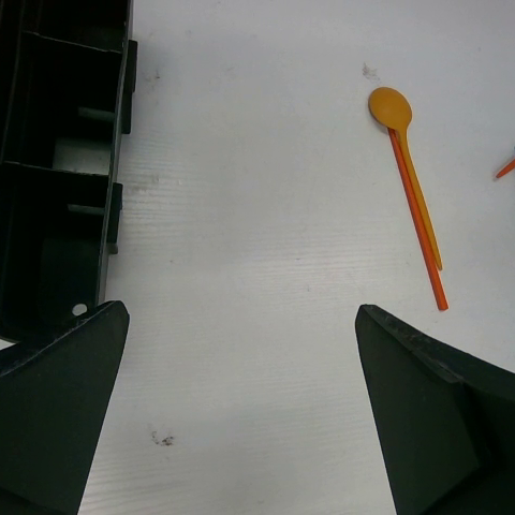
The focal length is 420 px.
The left-right offset of the orange spoon at (391, 108) with respect to the end effector is 13 centimeters right.
Along where the gripper points, the separation between its tips and the orange stick at (416, 215) is 19 centimeters.
Compared with the fingertips, the orange stick at (416, 215) sits off to the side by 15 centimeters right.
The forward offset of the orange spoon at (391, 108) from the gripper's fingertips along the gripper's axis is 27 centimeters.
